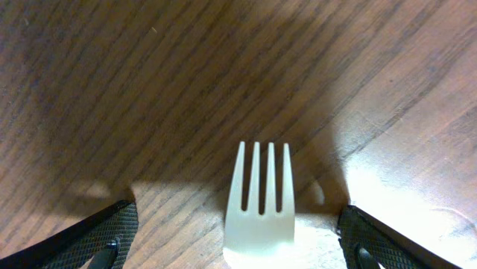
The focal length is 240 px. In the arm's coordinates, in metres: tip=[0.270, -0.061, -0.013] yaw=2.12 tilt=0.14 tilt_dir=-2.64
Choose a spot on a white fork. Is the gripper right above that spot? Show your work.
White fork: at (258, 240)
Where the gripper would land: (235, 222)
Error right in the image ≈ 0.009 m
Error up in the image ≈ -0.005 m
Image right, in the arm's axes = (cos(yaw), sin(yaw)) = (cos(2.12), sin(2.12)) = (-0.522, 0.853)
Image up, in the arm's axes = (-sin(yaw), cos(yaw)) = (-0.853, -0.522)
Move = error right · image right + error up · image up = 0.009 · (-0.522, 0.853) + (-0.005) · (-0.853, -0.522) = (0.000, 0.010) m
Target = tip + move = (0.270, -0.061) + (0.000, 0.010) = (0.270, -0.051) m
Length of the move = √(0.000² + 0.010²) = 0.010 m
Lined up (within 0.02 m)? 0.010 < 0.02, so yes
